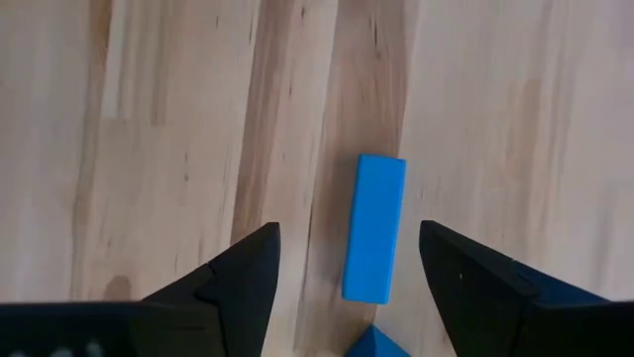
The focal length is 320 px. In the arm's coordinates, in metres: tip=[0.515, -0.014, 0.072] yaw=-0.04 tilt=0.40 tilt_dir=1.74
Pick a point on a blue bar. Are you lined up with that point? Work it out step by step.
Blue bar: at (374, 228)
Going straight down, the gripper lands at: (353, 218)
Offset right in the image: about 0.011 m
Offset up in the image: about -0.005 m
Image right, in the arm's axes = (cos(yaw), sin(yaw)) = (cos(-0.04), sin(-0.04)) = (0.999, -0.040)
Image up, in the arm's axes = (-sin(yaw), cos(yaw)) = (0.040, 0.999)
Move = offset right * image right + offset up * image up = 0.011 * (0.999, -0.040) + (-0.005) * (0.040, 0.999) = (0.011, -0.005) m
New position = tip + move = (0.515, -0.014) + (0.011, -0.005) = (0.526, -0.019) m
Length of the move = sqrt(0.011^2 + (-0.005)^2) = 0.012 m
Lined up (within 0.02 m)? 0.012 < 0.02, so yes
